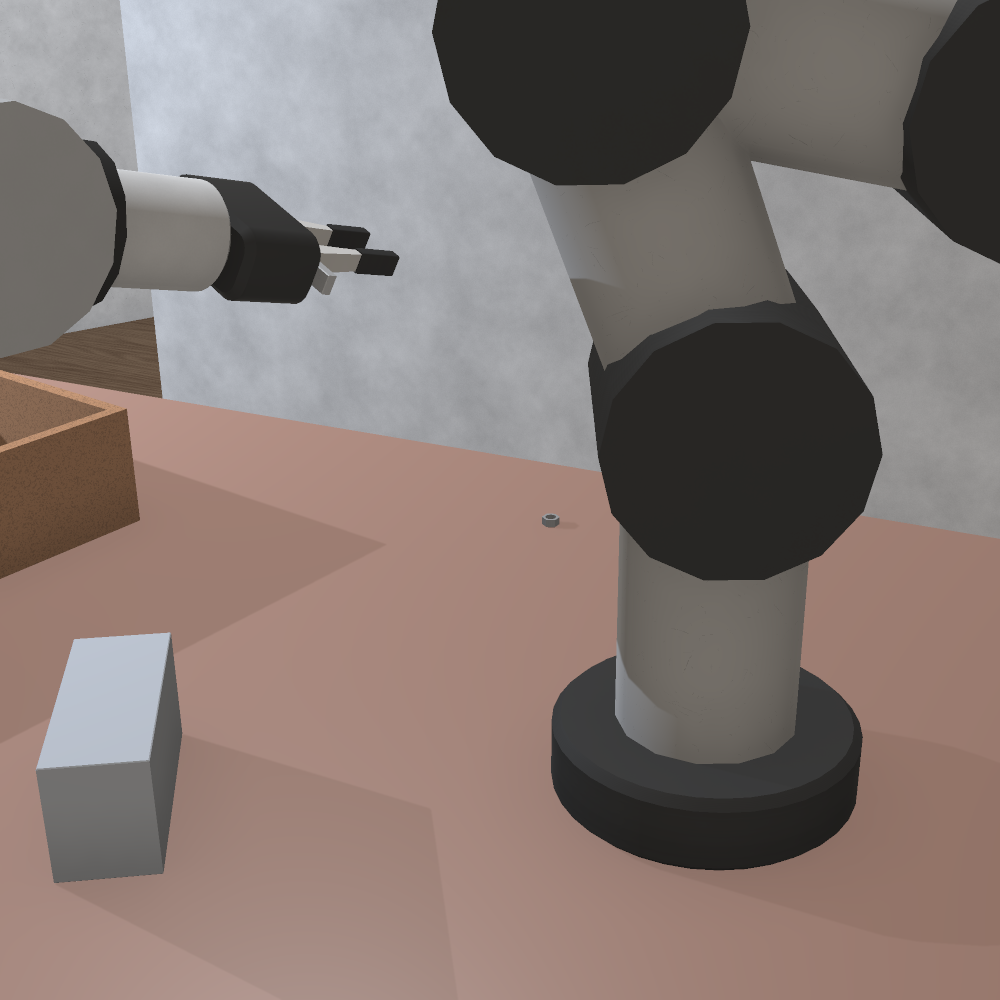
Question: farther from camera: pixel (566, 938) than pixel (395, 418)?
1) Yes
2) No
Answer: 2)

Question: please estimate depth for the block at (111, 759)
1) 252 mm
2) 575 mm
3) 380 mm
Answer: 2)

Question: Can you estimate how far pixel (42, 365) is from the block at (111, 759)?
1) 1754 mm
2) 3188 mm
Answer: 2)

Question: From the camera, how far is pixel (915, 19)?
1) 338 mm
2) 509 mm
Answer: 2)

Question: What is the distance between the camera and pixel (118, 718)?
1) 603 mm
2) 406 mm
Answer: 1)

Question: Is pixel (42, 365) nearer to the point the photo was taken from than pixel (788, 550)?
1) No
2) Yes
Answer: 1)

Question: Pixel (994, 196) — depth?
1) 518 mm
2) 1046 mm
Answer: 1)

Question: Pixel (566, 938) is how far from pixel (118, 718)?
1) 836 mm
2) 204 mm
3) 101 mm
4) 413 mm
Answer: 2)

